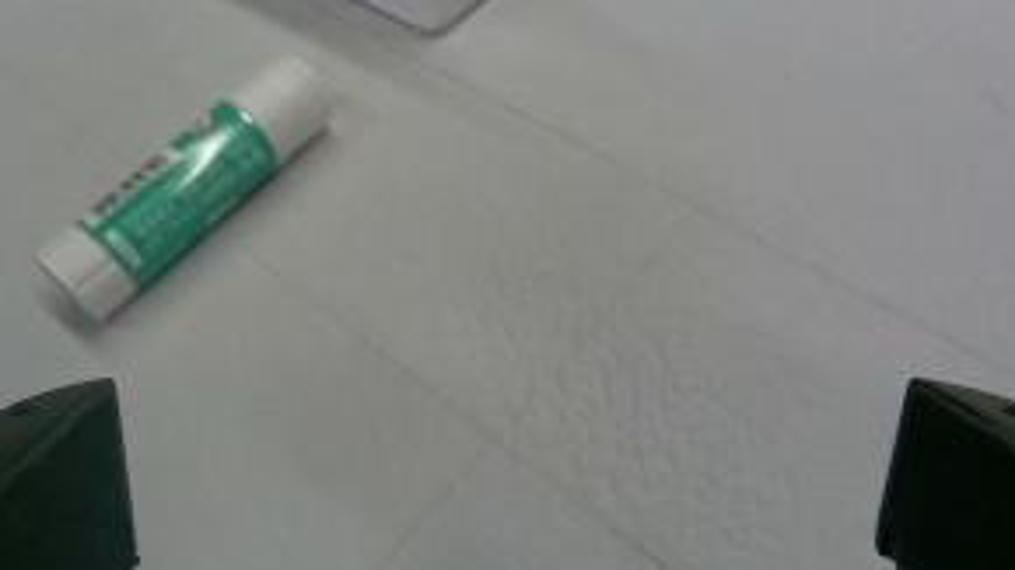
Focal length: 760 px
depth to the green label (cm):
21.4
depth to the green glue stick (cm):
20.5
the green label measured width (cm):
2.4
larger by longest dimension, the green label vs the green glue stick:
green glue stick
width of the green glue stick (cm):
2.4
